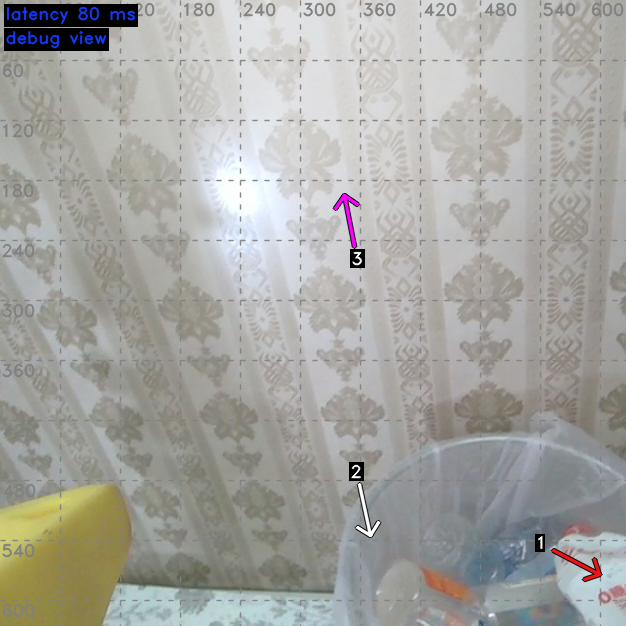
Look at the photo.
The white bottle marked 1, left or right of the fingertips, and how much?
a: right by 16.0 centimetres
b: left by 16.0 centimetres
a
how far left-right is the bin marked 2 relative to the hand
Left by 0.2 centimetres.
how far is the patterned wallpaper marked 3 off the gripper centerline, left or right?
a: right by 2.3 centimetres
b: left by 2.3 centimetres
b
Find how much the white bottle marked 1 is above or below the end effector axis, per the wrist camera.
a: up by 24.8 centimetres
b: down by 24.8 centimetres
b
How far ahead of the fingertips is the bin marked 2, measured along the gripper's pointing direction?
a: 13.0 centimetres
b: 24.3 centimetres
b
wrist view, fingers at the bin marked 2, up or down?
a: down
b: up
a
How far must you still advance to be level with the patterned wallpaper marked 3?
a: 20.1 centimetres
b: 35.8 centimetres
b
